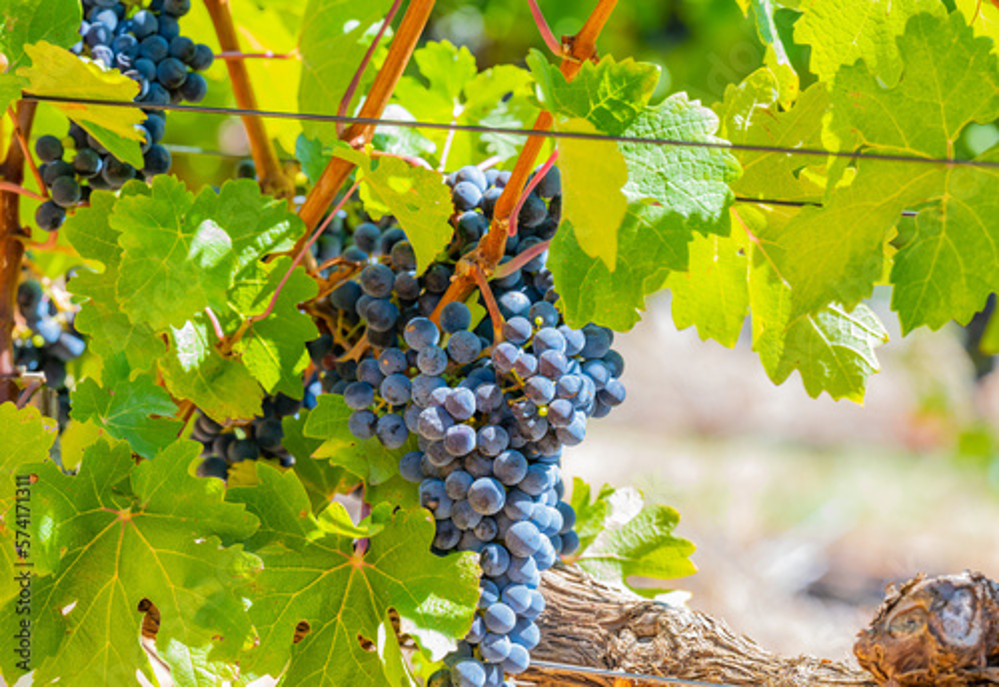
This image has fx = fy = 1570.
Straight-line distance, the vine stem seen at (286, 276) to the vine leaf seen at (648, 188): 18.5 cm.
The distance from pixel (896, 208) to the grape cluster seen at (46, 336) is 46.8 cm.
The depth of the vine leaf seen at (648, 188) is 66.1 cm.
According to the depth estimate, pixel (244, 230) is 73.1 cm from the camera.
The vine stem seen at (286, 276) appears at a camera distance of 74.1 cm.
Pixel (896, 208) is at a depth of 65.4 cm.
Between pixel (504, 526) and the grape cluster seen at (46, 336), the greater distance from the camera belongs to the grape cluster seen at (46, 336).
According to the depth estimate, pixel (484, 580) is 71.6 cm from the camera.
